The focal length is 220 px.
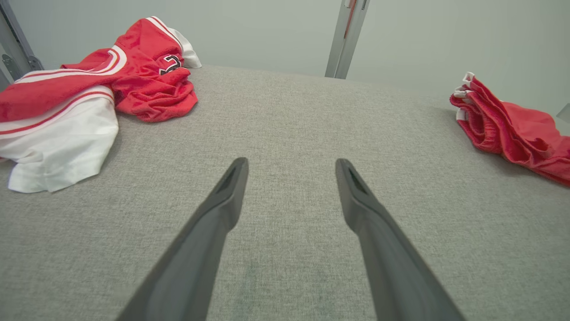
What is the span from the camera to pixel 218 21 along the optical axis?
637 mm

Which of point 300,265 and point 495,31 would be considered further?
point 495,31

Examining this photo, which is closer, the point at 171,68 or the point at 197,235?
the point at 197,235

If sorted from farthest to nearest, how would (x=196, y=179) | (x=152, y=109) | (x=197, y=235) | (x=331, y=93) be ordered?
(x=331, y=93), (x=152, y=109), (x=196, y=179), (x=197, y=235)

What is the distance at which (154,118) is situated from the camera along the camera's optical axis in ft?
0.81

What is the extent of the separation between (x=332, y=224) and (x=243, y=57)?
0.67m

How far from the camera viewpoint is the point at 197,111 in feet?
0.91

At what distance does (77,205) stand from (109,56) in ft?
0.82

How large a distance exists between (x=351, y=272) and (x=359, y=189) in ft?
0.34

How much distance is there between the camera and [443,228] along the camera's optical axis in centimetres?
18.9

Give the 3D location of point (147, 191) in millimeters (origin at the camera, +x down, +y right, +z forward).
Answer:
(33, -118, 184)

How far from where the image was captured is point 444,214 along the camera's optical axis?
0.655 feet

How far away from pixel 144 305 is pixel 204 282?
0.02m

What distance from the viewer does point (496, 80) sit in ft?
2.46

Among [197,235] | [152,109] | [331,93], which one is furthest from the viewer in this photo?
[331,93]

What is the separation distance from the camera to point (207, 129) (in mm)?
250

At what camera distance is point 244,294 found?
5.59 inches

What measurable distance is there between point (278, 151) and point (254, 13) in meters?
0.57

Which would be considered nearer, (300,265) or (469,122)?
(300,265)

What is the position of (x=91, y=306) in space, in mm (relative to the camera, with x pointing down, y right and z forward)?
(96, -120, 127)

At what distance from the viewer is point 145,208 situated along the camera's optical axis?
17.3 centimetres

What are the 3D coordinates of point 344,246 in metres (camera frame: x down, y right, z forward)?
(0.074, 0.048, 0.170)

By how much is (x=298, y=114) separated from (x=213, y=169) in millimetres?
140
